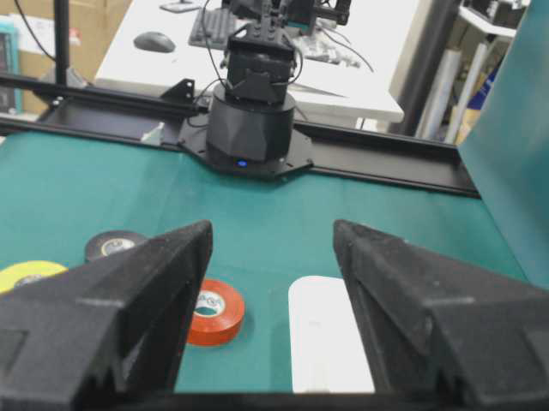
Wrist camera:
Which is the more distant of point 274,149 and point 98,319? Point 274,149.
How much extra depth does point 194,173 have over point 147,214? About 10.7 cm.
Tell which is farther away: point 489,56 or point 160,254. Point 489,56.
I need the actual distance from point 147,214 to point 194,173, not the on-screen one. About 12.9 cm.
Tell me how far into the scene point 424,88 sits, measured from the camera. About 280.8 cm.
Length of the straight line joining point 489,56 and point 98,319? About 295.1 cm.
